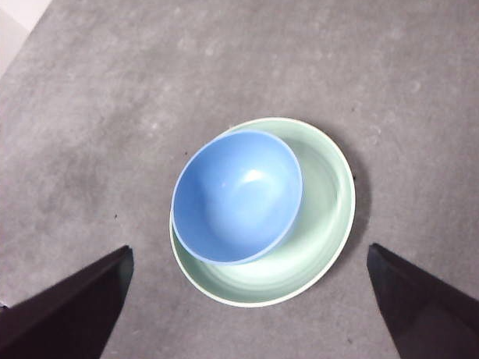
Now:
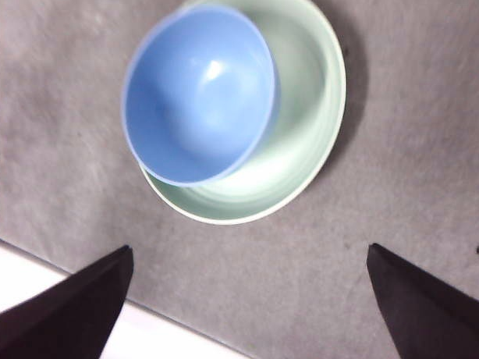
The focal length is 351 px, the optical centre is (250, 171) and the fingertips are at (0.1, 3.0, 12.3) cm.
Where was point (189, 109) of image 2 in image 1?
[225, 204]
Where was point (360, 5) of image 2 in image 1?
[366, 146]
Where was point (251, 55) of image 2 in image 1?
[284, 170]
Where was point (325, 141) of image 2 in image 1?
[336, 244]
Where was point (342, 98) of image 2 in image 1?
[352, 210]
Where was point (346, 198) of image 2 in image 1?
[351, 296]
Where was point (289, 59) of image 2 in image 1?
[309, 177]
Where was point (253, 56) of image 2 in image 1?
[285, 171]
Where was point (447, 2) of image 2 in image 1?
[431, 151]
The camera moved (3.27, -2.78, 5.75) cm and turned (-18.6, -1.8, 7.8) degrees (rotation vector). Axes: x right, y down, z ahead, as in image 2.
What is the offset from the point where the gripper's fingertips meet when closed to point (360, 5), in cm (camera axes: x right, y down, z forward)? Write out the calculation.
Match in image 1: (366, 146)
Lens distortion: small
Corrected for the turn = (366, 146) rotated by (18.6, 1.8, -7.8) degrees = (376, 5)
Parallax in x = 376 - 360 = 16 px
Pixels from centre = 376 - 250 = 126 px
Depth = (focal length × move right - pixels from centre × move ahead) / parallax = (351 × 3.27 - 126 × 5.75) / 16 = (1147.77 - 724.5) / 16 = 423.27 / 16 = 26.5 cm
Right of the camera = (x - centre x) × depth / focal length = (360 - 250) × 26.5 / 351 = 8.3 cm
Down from the camera = (y - centre y) × depth / focal length = (5 - 171) × 26.5 / 351 = -12.5 cm
Offset = (right, down, depth) - fingertips = (8.3, -12.5, 26.5) - (0.1, 3.0, 12.3) = (8.2, -15.5, 14.2) cm
Between the fingers? no
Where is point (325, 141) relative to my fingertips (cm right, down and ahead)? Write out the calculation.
Match in image 1: (336, 244)
Lens distortion: small
Corrected for the turn = (336, 244) rotated by (18.6, 1.8, -7.8) degrees = (348, 116)
Parallax in y = 116 - 141 = -25 px
Pixels from centre = 116 - 171 = -55 px
Depth = (focal length × move down - pixels from centre × move ahead) / parallax = (351 × (-2.78) - (-55) × 5.75) / (-25) = (-975.78 - (-316.25)) / (-25) = -659.53 / (-25) = 26.4 cm
Right of the camera = (x - centre x) × depth / focal length = (325 - 250) × 26.4 / 351 = 5.6 cm
Down from the camera = (y - centre y) × depth / focal length = (141 - 171) × 26.4 / 351 = -2.3 cm
Offset = (right, down, depth) - fingertips = (5.6, -2.3, 26.4) - (0.1, 3.0, 12.3) = (5.5, -5.3, 14.1) cm
Between the fingers? no
